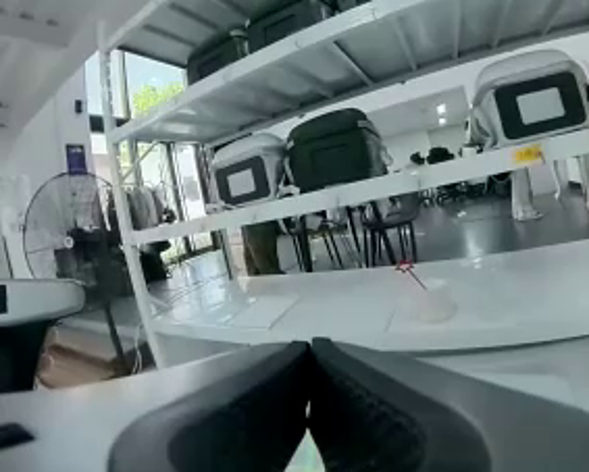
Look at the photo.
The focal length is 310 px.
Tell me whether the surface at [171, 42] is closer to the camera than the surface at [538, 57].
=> No.
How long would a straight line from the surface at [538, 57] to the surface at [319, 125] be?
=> 68.7 centimetres.
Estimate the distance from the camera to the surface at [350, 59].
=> 92.6 centimetres.
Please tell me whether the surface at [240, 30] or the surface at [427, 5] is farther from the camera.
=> The surface at [240, 30].
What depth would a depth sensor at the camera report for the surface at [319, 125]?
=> 96.0 centimetres.
